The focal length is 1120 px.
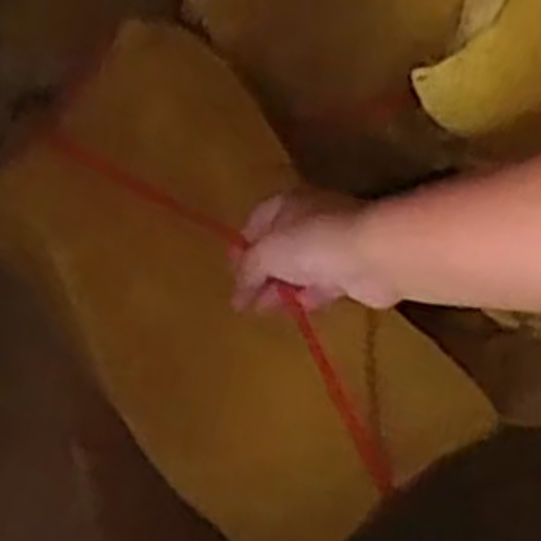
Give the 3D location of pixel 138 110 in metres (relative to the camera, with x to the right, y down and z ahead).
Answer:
(-0.094, -0.114, 0.798)

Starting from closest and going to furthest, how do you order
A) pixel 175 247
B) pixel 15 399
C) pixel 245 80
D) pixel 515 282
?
pixel 515 282 → pixel 175 247 → pixel 245 80 → pixel 15 399

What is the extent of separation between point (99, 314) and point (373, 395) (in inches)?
7.50

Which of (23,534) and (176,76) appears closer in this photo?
(176,76)

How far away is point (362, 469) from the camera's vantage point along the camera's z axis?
752 mm

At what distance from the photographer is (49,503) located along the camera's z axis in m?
1.17

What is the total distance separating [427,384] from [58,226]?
268 millimetres

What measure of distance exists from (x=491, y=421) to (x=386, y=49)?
0.28m

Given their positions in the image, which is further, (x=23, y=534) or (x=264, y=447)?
(x=23, y=534)

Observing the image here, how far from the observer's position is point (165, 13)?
142.7 cm

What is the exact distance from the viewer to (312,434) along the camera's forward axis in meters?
0.75

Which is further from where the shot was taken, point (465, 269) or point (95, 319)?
point (95, 319)

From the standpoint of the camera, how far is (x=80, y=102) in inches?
31.28

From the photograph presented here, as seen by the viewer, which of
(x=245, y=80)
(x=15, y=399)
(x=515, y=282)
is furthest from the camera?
(x=15, y=399)

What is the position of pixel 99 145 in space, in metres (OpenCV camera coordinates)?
(-0.122, -0.089, 0.796)

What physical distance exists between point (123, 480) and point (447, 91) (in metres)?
0.40

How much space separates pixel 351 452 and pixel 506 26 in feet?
0.95

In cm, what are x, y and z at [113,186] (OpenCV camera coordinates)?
(-10.4, -5.6, 74.3)

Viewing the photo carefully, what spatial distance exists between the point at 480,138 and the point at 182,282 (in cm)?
20.9

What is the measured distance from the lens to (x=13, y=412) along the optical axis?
116.1cm

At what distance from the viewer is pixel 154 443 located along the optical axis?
2.449ft

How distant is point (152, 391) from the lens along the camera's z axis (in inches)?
29.23

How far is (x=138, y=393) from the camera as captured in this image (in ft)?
2.44
